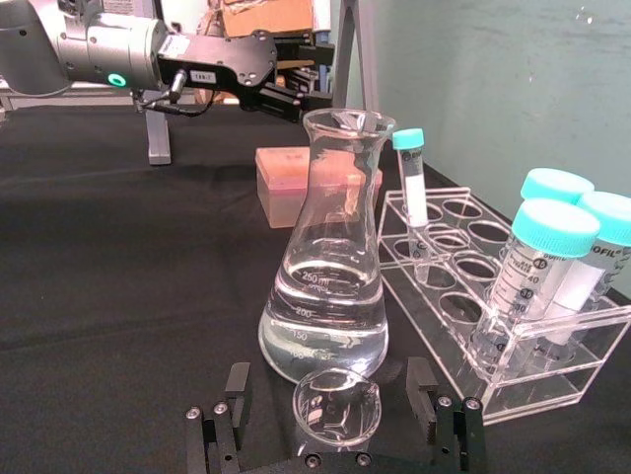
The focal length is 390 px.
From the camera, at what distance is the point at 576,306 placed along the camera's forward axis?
0.670 ft

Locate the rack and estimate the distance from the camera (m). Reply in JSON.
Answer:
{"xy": [552, 390], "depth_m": 0.234}

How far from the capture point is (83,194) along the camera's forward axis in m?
0.42

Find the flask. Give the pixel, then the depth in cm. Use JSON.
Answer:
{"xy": [319, 307], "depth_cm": 21.3}

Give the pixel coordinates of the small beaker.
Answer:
[335,420]

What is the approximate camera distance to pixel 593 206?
186 millimetres

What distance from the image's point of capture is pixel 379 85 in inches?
53.99

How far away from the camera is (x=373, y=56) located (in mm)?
558

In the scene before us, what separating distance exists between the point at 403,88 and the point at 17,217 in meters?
1.14

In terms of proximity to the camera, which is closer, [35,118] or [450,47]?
[35,118]

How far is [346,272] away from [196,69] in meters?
0.22

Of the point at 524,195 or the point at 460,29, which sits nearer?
the point at 524,195

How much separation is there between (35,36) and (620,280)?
89.4 centimetres

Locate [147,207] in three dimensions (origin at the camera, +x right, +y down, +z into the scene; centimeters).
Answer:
(-17.2, -3.1, 40.0)

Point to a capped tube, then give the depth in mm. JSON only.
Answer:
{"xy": [537, 286], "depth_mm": 187}

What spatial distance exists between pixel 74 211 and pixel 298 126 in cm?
40.6

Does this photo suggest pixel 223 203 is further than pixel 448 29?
No

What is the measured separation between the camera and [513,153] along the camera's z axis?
0.87 metres

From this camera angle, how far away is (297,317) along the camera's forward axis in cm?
21.6

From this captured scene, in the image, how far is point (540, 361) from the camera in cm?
21.8

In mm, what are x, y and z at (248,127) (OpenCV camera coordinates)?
(-109, -186, 654)
